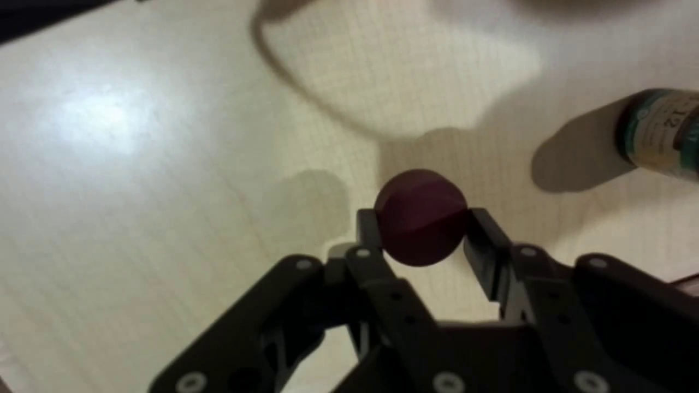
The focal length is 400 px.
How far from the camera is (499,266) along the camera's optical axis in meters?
0.135

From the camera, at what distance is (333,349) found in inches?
10.56

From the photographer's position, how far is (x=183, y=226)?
22.4cm

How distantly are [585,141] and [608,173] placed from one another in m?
0.029

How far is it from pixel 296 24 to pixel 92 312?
0.657 ft

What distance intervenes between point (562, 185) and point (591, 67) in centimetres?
7.0

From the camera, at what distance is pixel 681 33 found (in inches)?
8.91

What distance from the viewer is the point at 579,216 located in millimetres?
258

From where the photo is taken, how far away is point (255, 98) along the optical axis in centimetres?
20.6

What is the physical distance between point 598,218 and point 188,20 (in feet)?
0.874

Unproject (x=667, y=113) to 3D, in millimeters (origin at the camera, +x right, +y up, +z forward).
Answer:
(164, 44, 208)

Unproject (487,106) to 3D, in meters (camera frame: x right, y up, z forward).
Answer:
(0.077, 0.051, 0.225)

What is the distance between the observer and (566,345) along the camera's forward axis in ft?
0.263

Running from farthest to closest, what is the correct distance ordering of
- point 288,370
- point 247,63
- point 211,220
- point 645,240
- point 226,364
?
point 645,240 > point 211,220 > point 247,63 > point 288,370 > point 226,364

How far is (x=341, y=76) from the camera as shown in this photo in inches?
8.21

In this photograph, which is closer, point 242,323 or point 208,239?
point 242,323

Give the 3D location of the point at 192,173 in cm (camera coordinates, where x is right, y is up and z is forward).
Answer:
(-8.5, 1.3, 21.5)

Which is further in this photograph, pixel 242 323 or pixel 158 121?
pixel 158 121

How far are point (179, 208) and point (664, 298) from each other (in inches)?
8.34

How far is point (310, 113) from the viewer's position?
0.213m

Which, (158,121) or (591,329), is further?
(158,121)

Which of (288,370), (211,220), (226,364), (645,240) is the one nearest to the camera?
(226,364)

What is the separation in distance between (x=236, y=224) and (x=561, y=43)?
20.6cm
